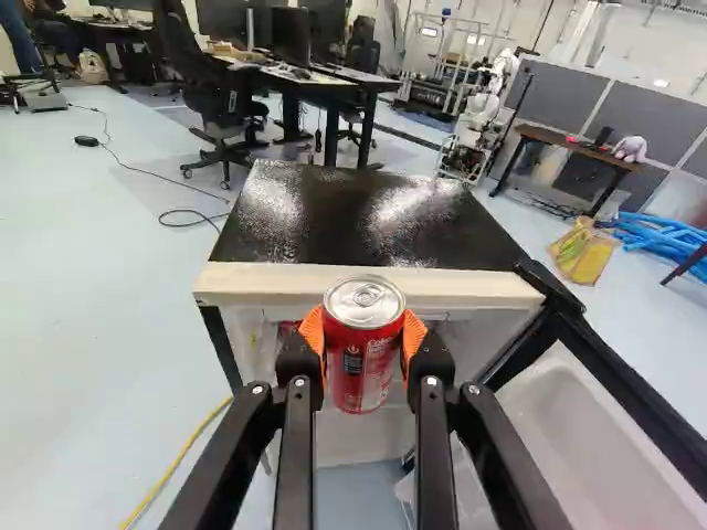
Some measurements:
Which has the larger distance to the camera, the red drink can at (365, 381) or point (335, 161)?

point (335, 161)

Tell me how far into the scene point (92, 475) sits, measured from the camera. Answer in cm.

around 69.8 cm

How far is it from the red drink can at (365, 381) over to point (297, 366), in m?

around 0.041 m

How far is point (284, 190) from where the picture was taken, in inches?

around 18.1 in

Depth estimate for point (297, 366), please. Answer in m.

around 0.125 m

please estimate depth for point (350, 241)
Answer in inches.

around 14.9 in

